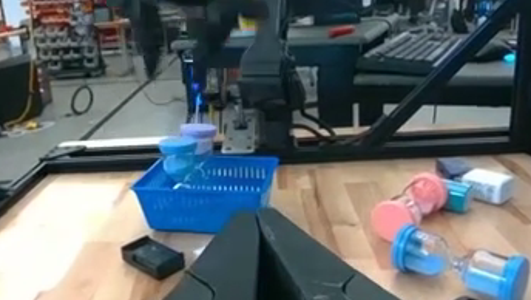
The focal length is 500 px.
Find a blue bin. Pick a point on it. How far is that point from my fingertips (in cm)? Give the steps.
Where the fingertips would meet: pixel (256, 228), depth ~ 11.0 cm
Blue bin: pixel (196, 215), depth ~ 55.3 cm
Forward = object depth - fingertip depth = 55.3 - 11.0 = 44.3 cm
Right of the fingertips ~ -2.5 cm
Down from the fingertips ~ 6.4 cm
Straight-line distance = sqrt(forward**2 + right**2 + down**2) = sqrt(44.3**2 + (-2.5)**2 + 6.4**2) = 44.8 cm
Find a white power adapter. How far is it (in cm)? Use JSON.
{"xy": [491, 183], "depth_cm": 57.1}
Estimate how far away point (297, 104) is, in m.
0.743
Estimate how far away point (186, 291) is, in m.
0.068
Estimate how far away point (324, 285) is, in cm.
7.0
